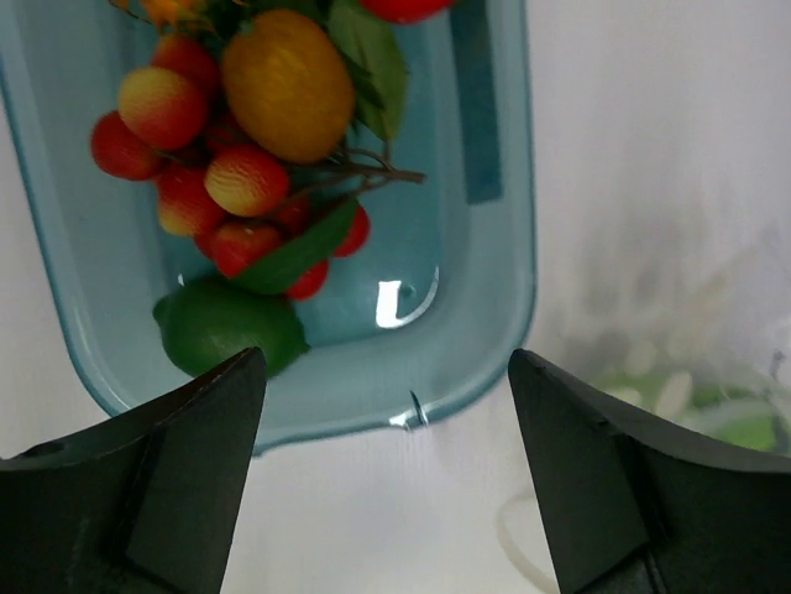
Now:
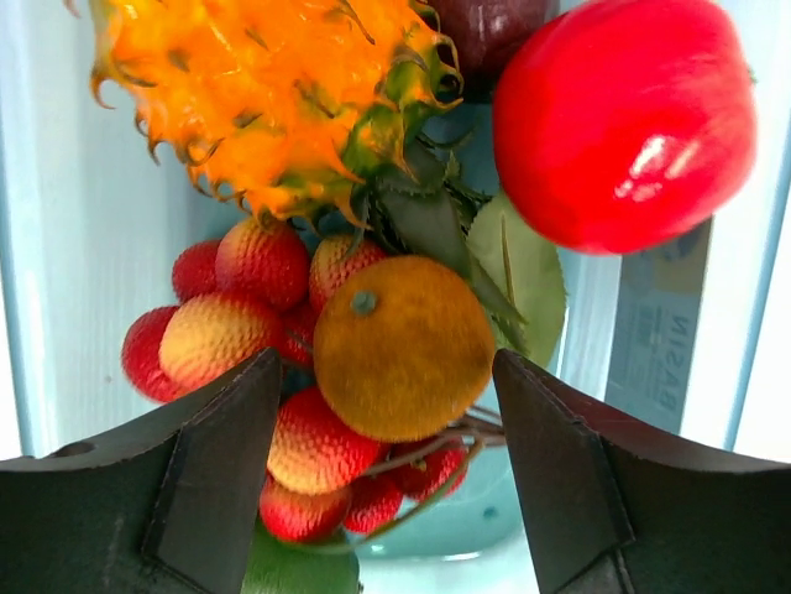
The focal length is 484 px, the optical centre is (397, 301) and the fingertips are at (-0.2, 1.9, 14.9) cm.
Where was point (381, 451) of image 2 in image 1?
[291, 179]
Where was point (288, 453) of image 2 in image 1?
[220, 173]
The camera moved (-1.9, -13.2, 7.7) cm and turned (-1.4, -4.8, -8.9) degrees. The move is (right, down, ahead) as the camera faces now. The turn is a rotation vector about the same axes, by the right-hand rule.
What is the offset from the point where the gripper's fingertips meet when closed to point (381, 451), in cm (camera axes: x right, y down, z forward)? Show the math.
Match in image 1: (291, 179)
Lens distortion: small
With the camera's turn undone = (291, 179) rotated by (1.4, 4.8, 8.9) degrees = (353, 156)
Parallax in y = 156 - 451 = -295 px
Pixels from centre = 156 - 301 = -145 px
Depth = (focal length · move down - pixels from centre · move ahead) / parallax = (484 · (-13.2) - (-145) · 7.7) / (-295) = (-6388.8 - (-1116.5)) / (-295) = -5272.3 / (-295) = 17.9 cm
Right of the camera = (x - centre x) · depth / focal length = (381 - 397) · 17.9 / 484 = -0.6 cm
Down from the camera = (y - centre y) · depth / focal length = (451 - 301) · 17.9 / 484 = 5.5 cm
From the fingertips = (right, down, depth) - fingertips = (-0.6, 5.5, 17.9) - (-0.2, 1.9, 14.9) = (-0.4, 3.6, 3.0) cm
Between the fingers? no
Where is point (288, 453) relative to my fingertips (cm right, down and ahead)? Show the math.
Match in image 1: (220, 173)
Lens distortion: small
With the camera's turn undone = (220, 173) rotated by (1.4, 4.8, 8.9) degrees = (286, 141)
Parallax in y = 141 - 453 = -312 px
Pixels from centre = 141 - 301 = -160 px
Depth = (focal length · move down - pixels from centre · move ahead) / parallax = (484 · (-13.2) - (-160) · 7.7) / (-312) = (-6388.8 - (-1232)) / (-312) = -5156.8 / (-312) = 16.5 cm
Right of the camera = (x - centre x) · depth / focal length = (288 - 397) · 16.5 / 484 = -3.7 cm
Down from the camera = (y - centre y) · depth / focal length = (453 - 301) · 16.5 / 484 = 5.2 cm
From the fingertips = (right, down, depth) - fingertips = (-3.7, 5.2, 16.5) - (-0.2, 1.9, 14.9) = (-3.5, 3.3, 1.6) cm
Between the fingers? no
